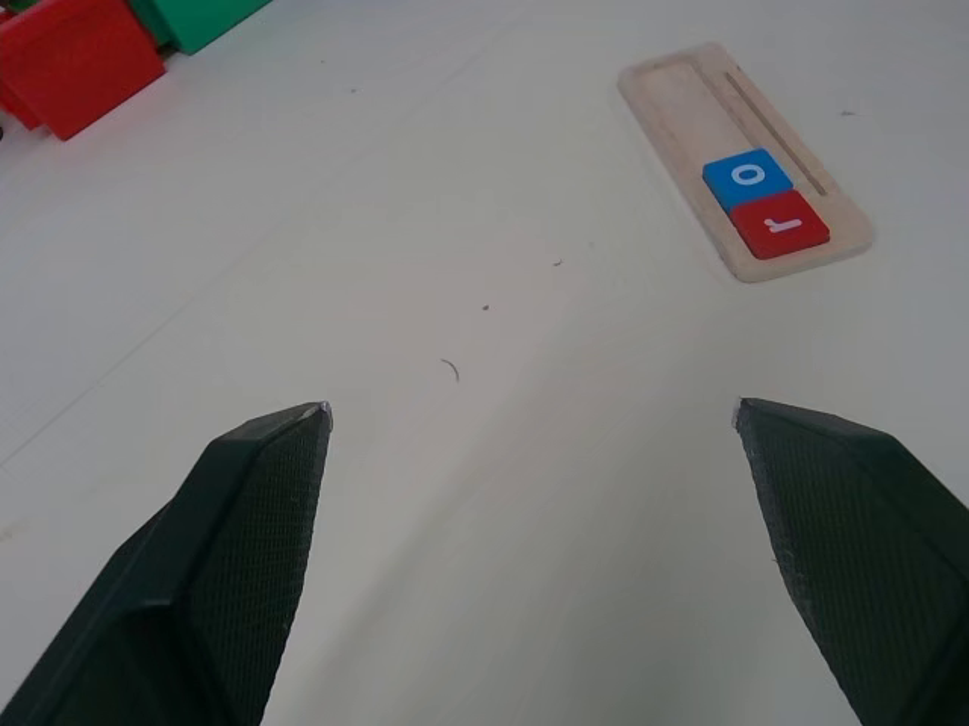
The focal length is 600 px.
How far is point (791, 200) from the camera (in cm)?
26.3
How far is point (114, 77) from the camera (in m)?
0.44
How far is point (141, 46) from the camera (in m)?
0.44
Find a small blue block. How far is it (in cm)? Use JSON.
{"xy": [745, 177], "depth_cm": 27.5}
